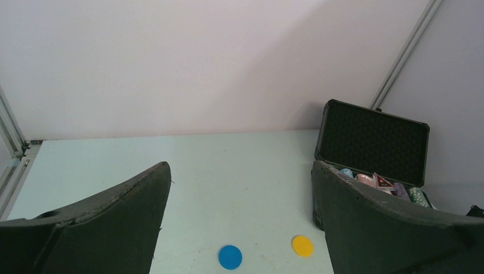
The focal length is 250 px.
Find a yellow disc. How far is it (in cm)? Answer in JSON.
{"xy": [303, 246], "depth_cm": 56.7}
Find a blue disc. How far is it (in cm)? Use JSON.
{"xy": [229, 254], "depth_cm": 52.1}
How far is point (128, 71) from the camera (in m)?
0.628
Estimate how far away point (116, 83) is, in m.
0.637
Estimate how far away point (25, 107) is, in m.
0.613
